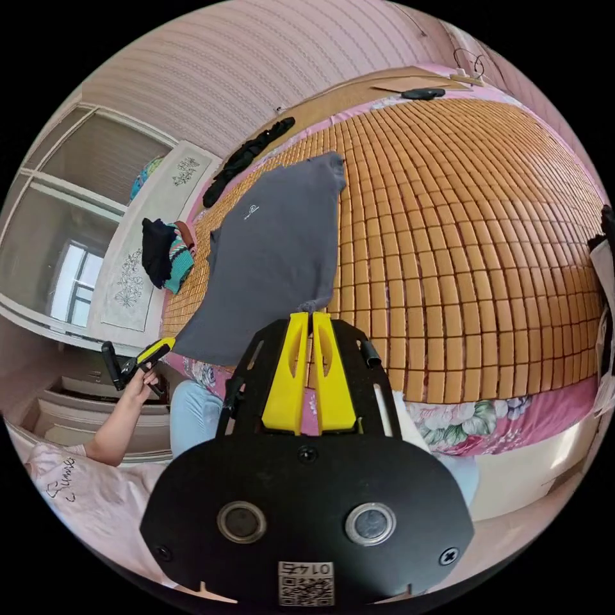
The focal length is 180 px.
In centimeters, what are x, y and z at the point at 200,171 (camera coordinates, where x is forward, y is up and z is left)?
(115.0, 127.3, 93.9)

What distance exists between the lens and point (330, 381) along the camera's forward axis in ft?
0.239

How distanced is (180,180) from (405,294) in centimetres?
180.2

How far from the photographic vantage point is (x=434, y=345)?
177 mm

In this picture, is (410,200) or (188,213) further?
(188,213)

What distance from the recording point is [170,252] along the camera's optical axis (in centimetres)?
68.6

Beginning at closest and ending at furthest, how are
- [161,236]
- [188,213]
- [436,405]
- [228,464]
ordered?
[228,464] → [436,405] → [161,236] → [188,213]

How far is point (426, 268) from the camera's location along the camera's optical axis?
0.650 ft

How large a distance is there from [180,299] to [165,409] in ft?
8.321

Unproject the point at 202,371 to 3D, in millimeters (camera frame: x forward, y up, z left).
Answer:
(481, -175, 310)

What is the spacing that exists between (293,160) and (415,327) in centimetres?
62.0

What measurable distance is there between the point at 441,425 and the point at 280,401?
0.216 m

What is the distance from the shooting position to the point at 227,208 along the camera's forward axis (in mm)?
682

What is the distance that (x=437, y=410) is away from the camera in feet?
0.525

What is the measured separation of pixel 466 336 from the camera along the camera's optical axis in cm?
15.6

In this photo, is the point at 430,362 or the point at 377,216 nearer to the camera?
the point at 430,362

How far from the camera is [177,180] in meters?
1.024

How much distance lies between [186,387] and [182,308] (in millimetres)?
359

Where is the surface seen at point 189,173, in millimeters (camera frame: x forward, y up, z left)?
(1084, 1217, 1005)

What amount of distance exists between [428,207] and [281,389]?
30.8 cm

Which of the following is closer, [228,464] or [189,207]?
[228,464]

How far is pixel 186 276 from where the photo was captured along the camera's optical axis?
30.18 inches

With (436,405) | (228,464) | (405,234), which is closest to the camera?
(228,464)
